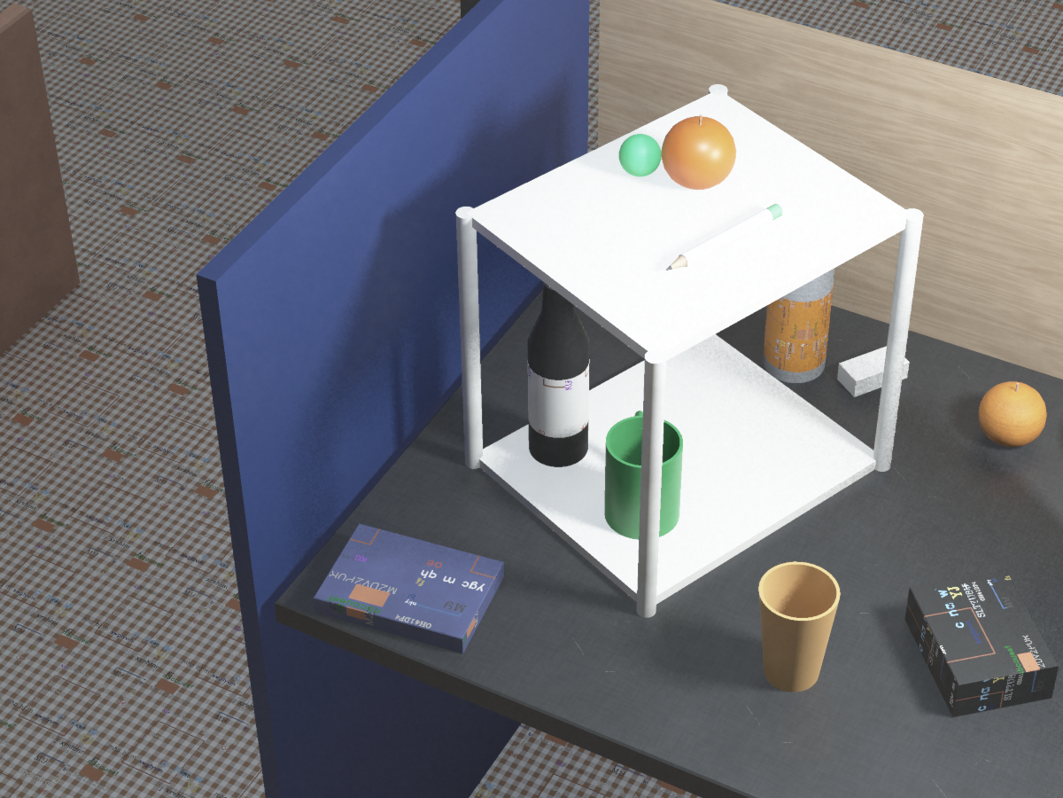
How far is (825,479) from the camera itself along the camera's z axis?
2286 millimetres

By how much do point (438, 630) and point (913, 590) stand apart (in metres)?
0.44

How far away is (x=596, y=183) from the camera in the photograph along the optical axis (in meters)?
2.15

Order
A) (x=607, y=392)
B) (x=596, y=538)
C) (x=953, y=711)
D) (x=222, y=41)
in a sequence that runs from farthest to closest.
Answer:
(x=222, y=41), (x=607, y=392), (x=596, y=538), (x=953, y=711)

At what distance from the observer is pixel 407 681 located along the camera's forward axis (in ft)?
8.47

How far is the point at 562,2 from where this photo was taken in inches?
93.42

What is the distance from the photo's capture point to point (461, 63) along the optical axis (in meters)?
2.21

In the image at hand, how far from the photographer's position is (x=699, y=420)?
92.61 inches

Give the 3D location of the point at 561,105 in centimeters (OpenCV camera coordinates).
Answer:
(3.2, -31.2, 245.5)

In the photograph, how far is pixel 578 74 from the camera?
2.47m

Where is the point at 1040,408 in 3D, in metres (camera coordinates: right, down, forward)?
(0.508, 0.009, 2.304)

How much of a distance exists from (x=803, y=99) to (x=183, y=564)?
4.033 feet

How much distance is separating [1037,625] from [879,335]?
0.43 meters

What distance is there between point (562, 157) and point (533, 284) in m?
0.14

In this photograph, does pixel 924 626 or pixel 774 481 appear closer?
pixel 924 626

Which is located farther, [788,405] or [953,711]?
[788,405]

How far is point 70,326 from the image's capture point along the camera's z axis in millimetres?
3583

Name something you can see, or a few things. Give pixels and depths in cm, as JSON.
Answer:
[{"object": "box", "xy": [865, 371], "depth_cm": 238.9}, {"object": "cup", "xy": [795, 622], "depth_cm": 201.9}]
